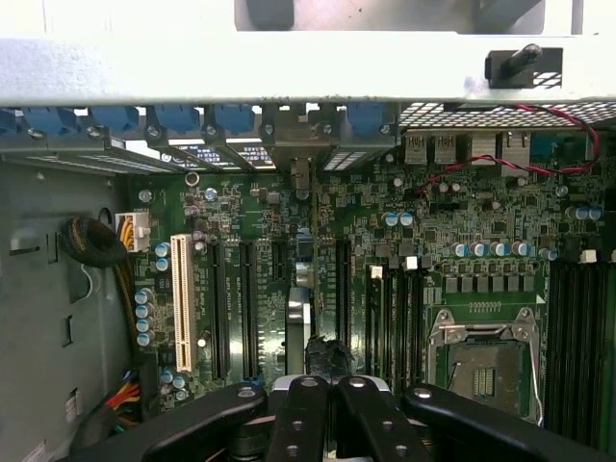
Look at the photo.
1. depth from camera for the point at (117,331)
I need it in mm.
235 millimetres
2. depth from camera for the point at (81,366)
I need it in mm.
199 millimetres
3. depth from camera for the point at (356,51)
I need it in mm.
91 millimetres
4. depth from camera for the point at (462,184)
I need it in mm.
244 millimetres
